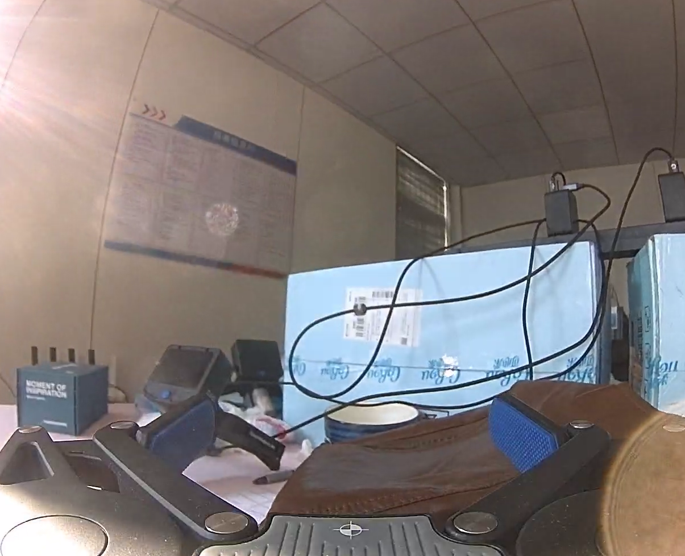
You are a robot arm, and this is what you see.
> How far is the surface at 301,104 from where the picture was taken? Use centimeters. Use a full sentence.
From the lens, the surface at 301,104 is about 275.5 cm away.
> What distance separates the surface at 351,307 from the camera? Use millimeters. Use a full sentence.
Seen from the camera, the surface at 351,307 lies at a depth of 594 mm.
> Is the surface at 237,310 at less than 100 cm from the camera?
no
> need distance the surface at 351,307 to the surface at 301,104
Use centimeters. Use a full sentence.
A string stretched from the surface at 351,307 to the surface at 301,104 would measure 251.2 cm.
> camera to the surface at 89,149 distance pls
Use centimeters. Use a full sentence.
Looking through the camera, the surface at 89,149 is about 165.2 cm away.
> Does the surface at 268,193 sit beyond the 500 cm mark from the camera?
no
